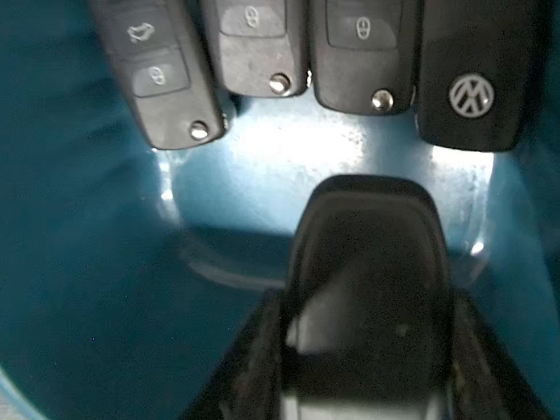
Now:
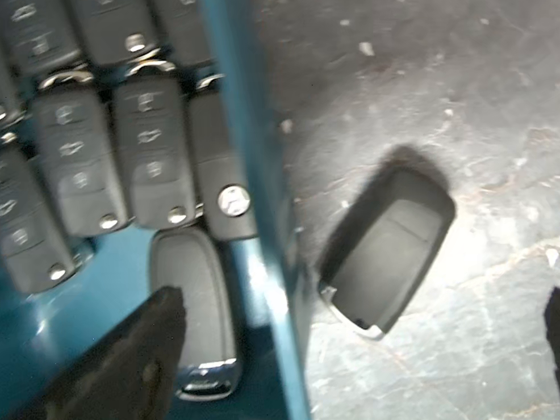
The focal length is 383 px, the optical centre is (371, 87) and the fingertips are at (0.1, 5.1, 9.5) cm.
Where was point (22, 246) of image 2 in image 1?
[159, 88]
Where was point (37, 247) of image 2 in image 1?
[178, 94]
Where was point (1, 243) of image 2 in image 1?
[133, 78]
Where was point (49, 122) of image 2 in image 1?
out of view
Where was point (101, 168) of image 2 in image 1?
[283, 6]
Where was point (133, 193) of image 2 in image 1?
[320, 53]
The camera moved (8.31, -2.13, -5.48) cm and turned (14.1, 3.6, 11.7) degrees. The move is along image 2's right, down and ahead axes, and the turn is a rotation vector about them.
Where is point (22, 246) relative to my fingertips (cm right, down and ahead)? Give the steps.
In image 1: (159, 88)
Lens distortion: small
Without the rotation = (159, 88) rotated by (-14.1, -3.6, -11.7) degrees = (131, 236)
Shift in x = 131 - 22 = 109 px
Pixels from centre = 131 - 371 = -240 px
Depth = (focal length * move right - pixels from centre * move ahead) / shift = (383 * 8.31 - (-240) * (-5.48)) / 109 = (3182.73 - 1315.2) / 109 = 1867.53 / 109 = 17.1 cm
Right of the camera ≈ -15.6 cm
Down from the camera ≈ 6.7 cm
From the fingertips = (right, down, depth) - fingertips = (-15.6, 6.7, 17.1) - (0.1, 5.1, 9.5) = (-15.7, 1.6, 7.6) cm
If I closed now, would that point be between the fingertips? no
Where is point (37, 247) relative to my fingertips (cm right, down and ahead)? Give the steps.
In image 1: (178, 94)
Lens distortion: small
Without the rotation = (178, 94) rotated by (-14.1, -3.6, -11.7) degrees = (152, 238)
Shift in x = 152 - 37 = 115 px
Pixels from centre = 152 - 371 = -219 px
Depth = (focal length * move right - pixels from centre * move ahead) / shift = (383 * 8.31 - (-219) * (-5.48)) / 115 = (3182.73 - 1200.12) / 115 = 1982.61 / 115 = 17.2 cm
Right of the camera ≈ -15.0 cm
Down from the camera ≈ 6.7 cm
From the fingertips = (right, down, depth) - fingertips = (-15.0, 6.7, 17.2) - (0.1, 5.1, 9.5) = (-15.1, 1.6, 7.7) cm
If I closed now, would that point be between the fingertips? no
